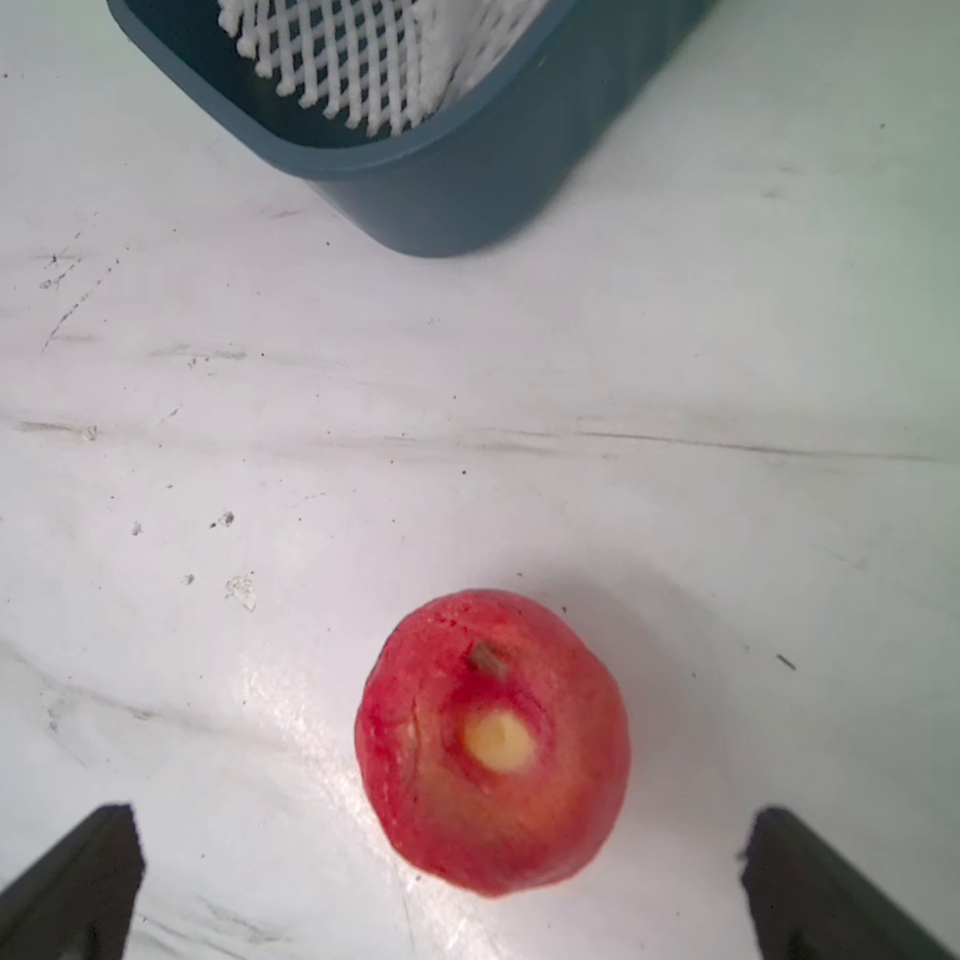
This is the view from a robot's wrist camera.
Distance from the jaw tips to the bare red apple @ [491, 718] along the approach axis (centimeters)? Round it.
3 centimeters.

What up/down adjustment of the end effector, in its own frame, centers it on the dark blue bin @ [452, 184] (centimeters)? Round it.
8 centimeters up.

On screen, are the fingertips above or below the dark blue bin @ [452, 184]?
Below.

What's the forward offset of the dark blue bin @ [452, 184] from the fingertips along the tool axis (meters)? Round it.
0.12 meters.

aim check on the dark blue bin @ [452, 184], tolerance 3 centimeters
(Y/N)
N.

